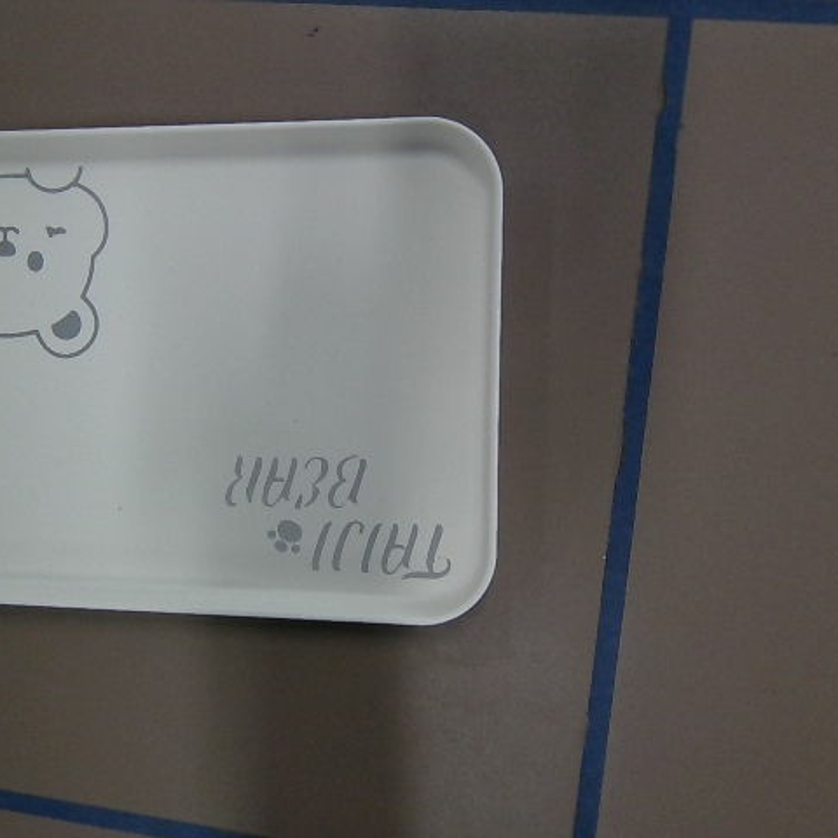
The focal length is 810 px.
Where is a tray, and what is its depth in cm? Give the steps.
Location: (177, 367)
Edges: (174, 128), (174, 610)
Size in the image = 610 − 128 = 482 px
True size ≈ 22.3 cm
Distance = focal length × true size ÷ size in the image = 810 × 22.3 ÷ 482 = 37.5 cm
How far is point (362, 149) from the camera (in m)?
0.361
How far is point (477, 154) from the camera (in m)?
0.351
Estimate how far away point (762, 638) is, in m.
0.350
